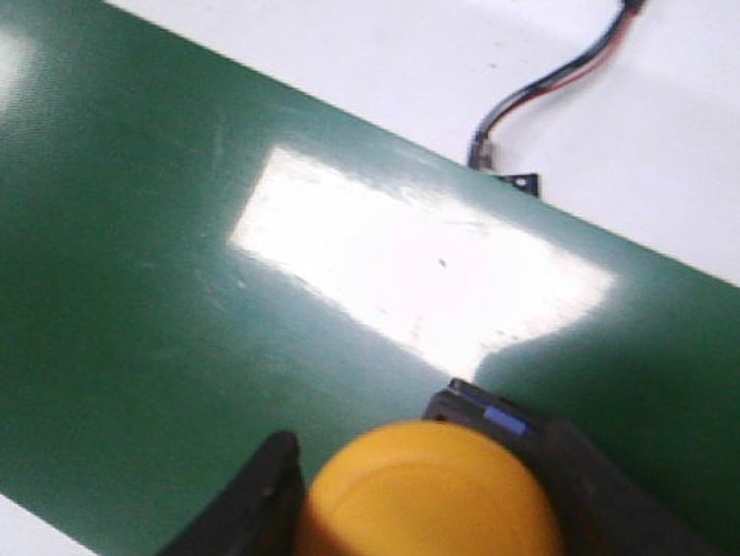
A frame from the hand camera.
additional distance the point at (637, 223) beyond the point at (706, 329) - 3.0 inches
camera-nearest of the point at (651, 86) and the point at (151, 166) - the point at (151, 166)
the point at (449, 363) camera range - 8.0 inches
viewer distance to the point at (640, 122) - 10.5 inches
